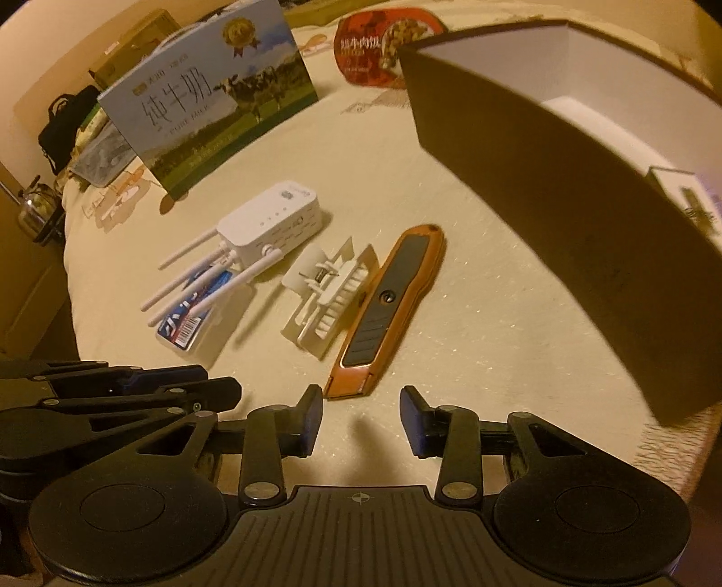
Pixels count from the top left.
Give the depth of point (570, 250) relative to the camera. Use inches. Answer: approx. 7.2 in
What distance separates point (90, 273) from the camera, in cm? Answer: approx. 42.6 cm
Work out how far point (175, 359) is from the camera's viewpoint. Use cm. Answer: approx. 27.7 cm
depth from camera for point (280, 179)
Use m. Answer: approx. 0.367 m
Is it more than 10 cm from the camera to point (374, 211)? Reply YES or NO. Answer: YES
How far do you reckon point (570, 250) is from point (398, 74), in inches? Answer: approx. 15.1 in
